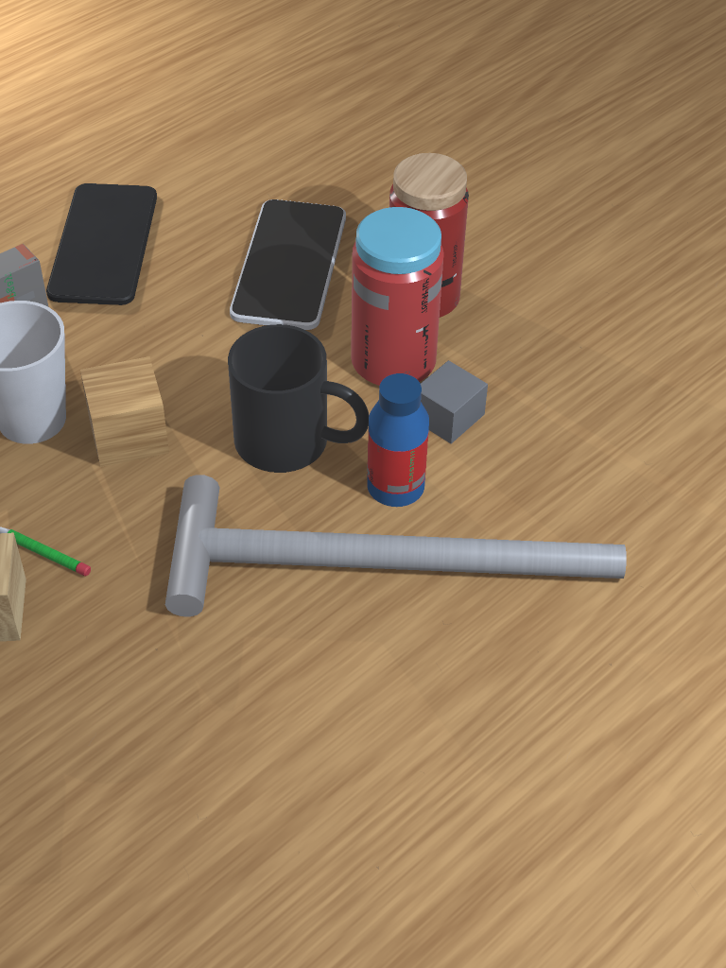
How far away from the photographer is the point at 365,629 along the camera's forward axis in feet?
3.40

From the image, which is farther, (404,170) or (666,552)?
(404,170)

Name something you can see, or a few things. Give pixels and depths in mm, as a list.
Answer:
- cup [37,382]: 1091 mm
- phone [288,265]: 1276 mm

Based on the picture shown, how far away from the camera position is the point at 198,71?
147.8 centimetres

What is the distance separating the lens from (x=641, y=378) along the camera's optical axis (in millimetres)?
1204

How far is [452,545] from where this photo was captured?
41.54 inches

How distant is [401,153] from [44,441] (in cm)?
46.8

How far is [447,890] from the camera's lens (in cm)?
91.1

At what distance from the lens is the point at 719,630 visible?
1041 millimetres

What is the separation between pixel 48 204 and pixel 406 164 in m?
0.36

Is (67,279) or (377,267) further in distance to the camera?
(67,279)

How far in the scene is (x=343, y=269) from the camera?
1286 millimetres

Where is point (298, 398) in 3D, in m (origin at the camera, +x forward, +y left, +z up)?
(1.075, 0.047, 0.062)

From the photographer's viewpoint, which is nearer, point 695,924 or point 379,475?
point 695,924

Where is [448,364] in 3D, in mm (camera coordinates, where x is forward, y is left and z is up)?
(1161, -67, 94)

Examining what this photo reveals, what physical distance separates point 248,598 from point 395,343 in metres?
0.24

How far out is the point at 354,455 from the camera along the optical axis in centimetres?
114.5

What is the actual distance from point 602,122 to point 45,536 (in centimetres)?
69.8
